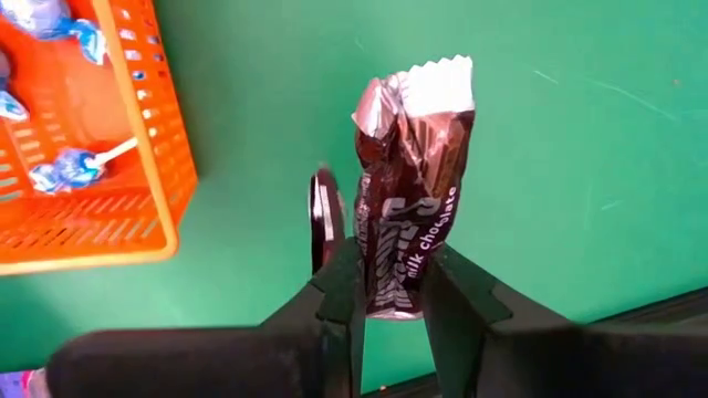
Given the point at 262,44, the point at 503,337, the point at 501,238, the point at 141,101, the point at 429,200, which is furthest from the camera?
the point at 501,238

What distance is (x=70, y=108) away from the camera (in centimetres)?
17.2

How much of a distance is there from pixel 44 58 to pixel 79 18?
27mm

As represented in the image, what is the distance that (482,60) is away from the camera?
170 mm

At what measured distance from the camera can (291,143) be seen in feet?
0.60

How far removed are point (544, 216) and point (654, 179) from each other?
0.06 metres

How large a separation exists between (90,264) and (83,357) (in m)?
0.13

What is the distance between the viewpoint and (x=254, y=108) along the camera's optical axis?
177 mm

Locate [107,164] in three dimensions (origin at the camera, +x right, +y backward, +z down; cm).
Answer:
(-12.2, -17.9, -1.7)

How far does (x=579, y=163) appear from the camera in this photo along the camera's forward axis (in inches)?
7.36

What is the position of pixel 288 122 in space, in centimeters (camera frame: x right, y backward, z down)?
(-3.1, -17.9, -3.8)

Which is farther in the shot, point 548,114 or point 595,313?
point 595,313

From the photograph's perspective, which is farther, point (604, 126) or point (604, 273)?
point (604, 273)

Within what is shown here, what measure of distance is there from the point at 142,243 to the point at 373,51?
13.1 centimetres

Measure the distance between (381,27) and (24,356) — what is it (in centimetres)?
29.4

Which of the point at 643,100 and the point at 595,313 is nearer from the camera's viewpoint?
the point at 643,100

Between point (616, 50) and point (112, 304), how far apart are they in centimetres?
30.6

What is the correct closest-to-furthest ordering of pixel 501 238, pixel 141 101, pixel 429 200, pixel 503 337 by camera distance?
pixel 503 337 < pixel 429 200 < pixel 141 101 < pixel 501 238

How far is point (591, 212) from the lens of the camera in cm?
19.7

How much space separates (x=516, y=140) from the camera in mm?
183

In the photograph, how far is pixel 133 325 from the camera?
22.2 centimetres

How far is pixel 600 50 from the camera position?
16.8 cm

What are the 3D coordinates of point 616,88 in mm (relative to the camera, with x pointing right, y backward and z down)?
(130, -174, -54)
